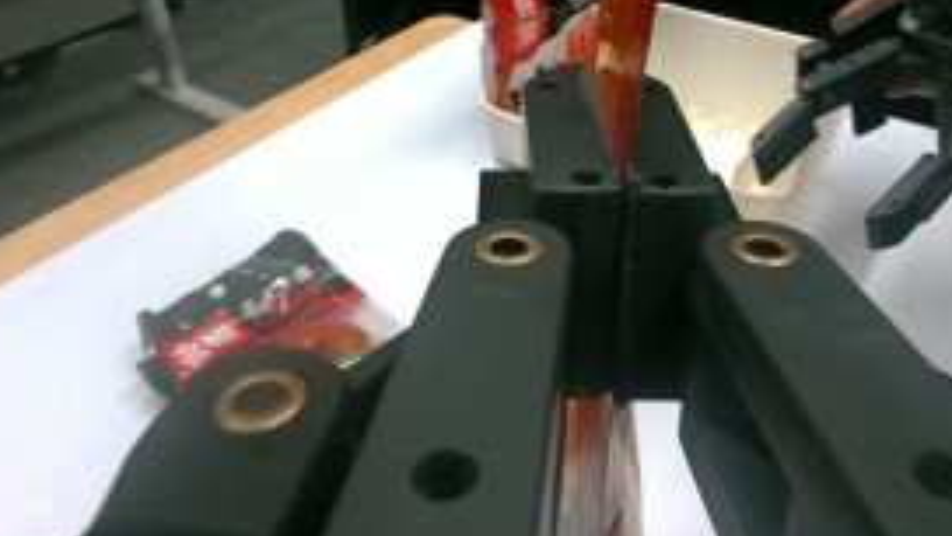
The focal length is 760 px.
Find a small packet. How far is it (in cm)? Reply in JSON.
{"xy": [281, 299], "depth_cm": 42.7}
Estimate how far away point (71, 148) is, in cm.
178.2
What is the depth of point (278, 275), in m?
0.438
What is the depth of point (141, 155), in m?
1.753
